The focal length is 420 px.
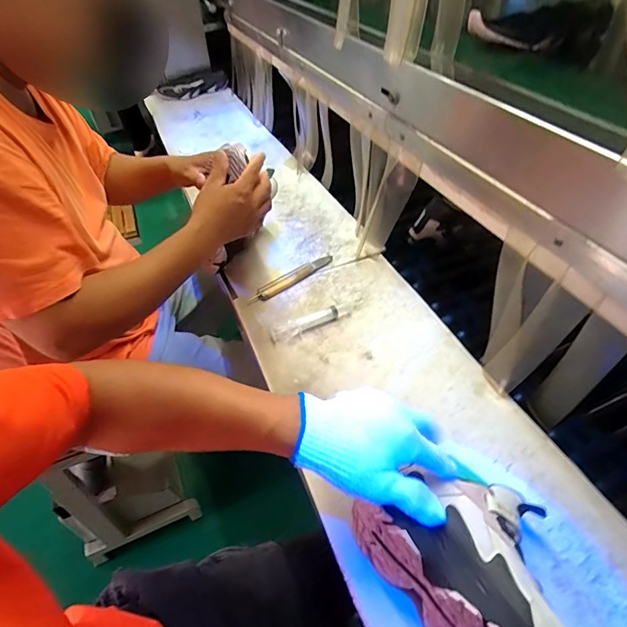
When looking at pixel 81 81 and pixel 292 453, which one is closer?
pixel 292 453

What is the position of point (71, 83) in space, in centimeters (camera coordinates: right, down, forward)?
(-28.2, -26.8, 48.4)

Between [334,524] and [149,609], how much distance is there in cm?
26.8

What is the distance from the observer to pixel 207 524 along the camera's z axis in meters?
1.175

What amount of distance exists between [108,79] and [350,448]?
1.533ft

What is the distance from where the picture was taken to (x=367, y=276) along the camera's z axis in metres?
0.763

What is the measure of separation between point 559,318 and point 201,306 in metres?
0.865

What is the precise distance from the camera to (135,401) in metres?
0.390

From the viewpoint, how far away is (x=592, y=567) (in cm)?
42.5

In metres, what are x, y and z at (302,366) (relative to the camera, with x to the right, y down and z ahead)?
(-0.017, 0.081, 0.629)

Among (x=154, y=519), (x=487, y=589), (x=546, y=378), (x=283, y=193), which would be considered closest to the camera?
(x=487, y=589)

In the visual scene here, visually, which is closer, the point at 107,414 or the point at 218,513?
the point at 107,414

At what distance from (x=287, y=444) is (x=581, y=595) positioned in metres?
0.329

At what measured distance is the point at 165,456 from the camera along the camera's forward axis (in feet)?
3.528

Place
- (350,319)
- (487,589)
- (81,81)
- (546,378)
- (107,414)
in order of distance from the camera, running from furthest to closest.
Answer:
(350,319) > (546,378) > (81,81) > (107,414) > (487,589)

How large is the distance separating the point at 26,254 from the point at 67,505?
646 mm

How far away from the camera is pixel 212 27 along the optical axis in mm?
1571

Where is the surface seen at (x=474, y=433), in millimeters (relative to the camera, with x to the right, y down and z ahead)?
(208, 155, 538)

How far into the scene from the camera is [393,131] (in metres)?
0.663

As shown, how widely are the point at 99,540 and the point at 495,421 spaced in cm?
101.5

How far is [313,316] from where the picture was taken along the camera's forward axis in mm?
674

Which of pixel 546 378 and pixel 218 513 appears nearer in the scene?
pixel 546 378

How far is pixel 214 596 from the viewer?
0.540 metres
